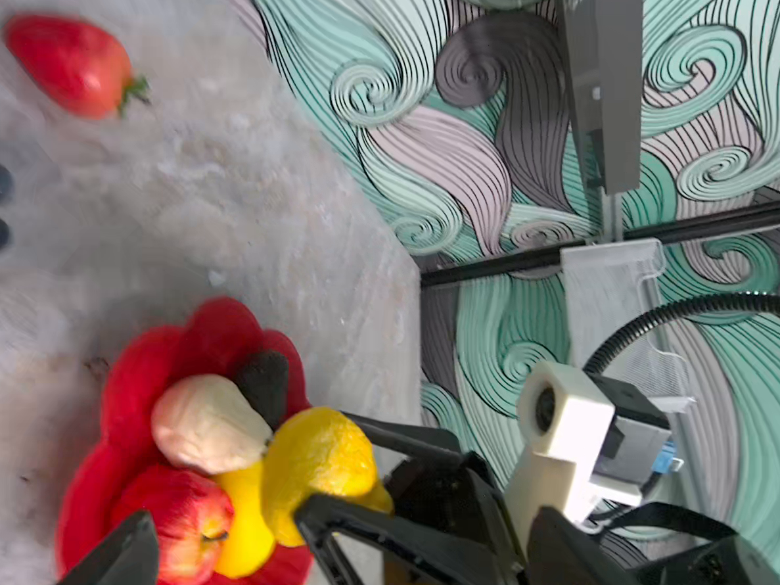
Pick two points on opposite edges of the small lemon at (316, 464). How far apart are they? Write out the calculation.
Real size ≈ 4.9 cm
Opposite edges: (261, 507), (361, 431)
Size in the image = √((361 − 261)² + (507 − 431)²) = 126 px
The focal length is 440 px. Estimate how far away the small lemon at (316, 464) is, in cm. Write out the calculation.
Depth = focal length × real size / size in the image = 440 × 4.9 / 126 = 17.1 cm
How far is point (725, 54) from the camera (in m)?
0.54
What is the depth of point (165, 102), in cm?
40.8
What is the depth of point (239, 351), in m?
0.39
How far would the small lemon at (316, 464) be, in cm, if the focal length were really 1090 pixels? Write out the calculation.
Depth = focal length × real size / size in the image = 1090 × 4.9 / 126 = 42.4 cm
